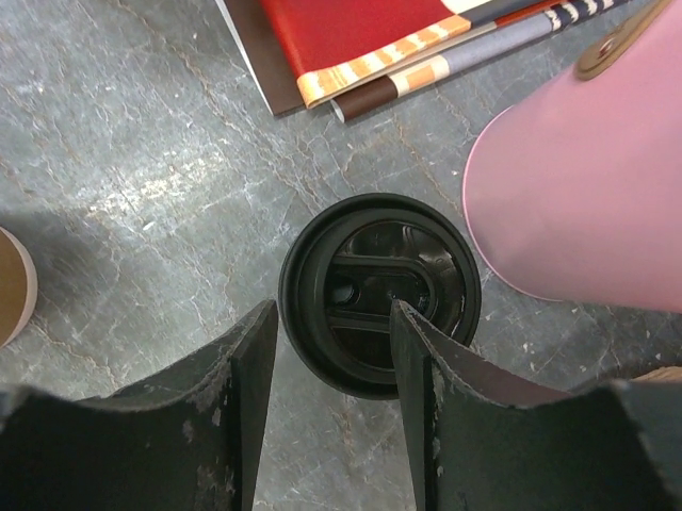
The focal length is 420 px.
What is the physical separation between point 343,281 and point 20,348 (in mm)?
141

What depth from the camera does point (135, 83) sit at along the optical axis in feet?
0.609

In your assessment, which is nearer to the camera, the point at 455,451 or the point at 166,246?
the point at 455,451

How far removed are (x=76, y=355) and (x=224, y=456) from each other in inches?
5.20

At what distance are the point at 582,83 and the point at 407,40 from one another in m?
0.089

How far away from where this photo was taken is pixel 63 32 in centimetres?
18.2

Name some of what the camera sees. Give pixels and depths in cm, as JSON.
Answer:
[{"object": "takeout coffee", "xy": [378, 293], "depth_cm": 16.9}]

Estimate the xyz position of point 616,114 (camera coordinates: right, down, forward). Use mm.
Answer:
(76, -39, 113)

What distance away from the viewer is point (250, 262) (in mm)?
191

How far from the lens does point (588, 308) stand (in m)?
0.215

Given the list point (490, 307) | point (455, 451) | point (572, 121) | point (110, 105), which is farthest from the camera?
point (490, 307)

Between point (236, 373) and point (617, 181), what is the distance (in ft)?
0.369

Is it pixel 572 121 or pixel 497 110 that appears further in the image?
pixel 497 110

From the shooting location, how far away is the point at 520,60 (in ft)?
0.700

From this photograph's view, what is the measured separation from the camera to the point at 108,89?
18.4cm

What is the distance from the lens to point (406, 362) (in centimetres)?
12.0

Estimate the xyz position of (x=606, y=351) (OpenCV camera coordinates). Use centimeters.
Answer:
(14.0, 5.0, 21.6)

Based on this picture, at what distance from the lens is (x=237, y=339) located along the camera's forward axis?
11.0 centimetres
